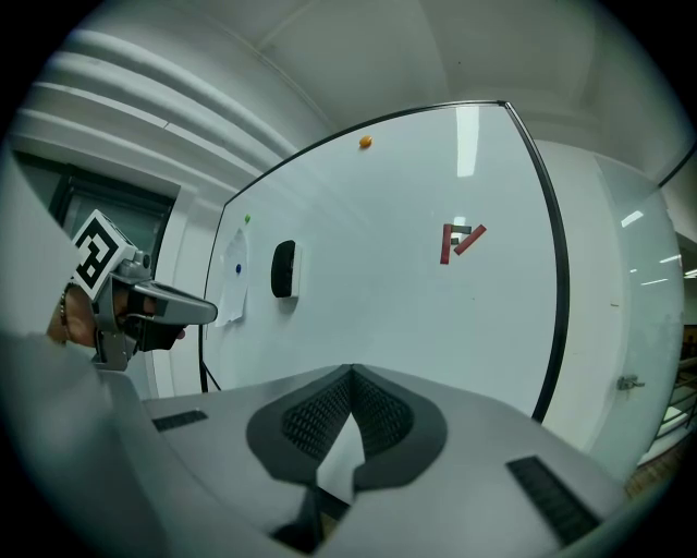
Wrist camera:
- How far is pixel (436, 372) from pixel (478, 234)? (Unit: centimeters) Round it.
- 19 cm
- depth check: pixel (436, 372) beyond pixel (419, 238)? (yes/no)
- no
- Distance between pixel (248, 206) and pixel (469, 282) please
(Unit: centimeters) Round it.
- 72 cm
- Can you tell if pixel (469, 282) is more than 8 cm away from the camera? (yes/no)
- yes
- Could you tell me how far apart pixel (218, 233) and pixel (221, 266) really are? (Unit: centimeters) Round it.
- 27 cm
- In terms of depth, which comes first from the camera: pixel (218, 233) or pixel (221, 266)?
- pixel (221, 266)
- Depth-wise, pixel (248, 206) or pixel (478, 234): which comes first?
- pixel (478, 234)
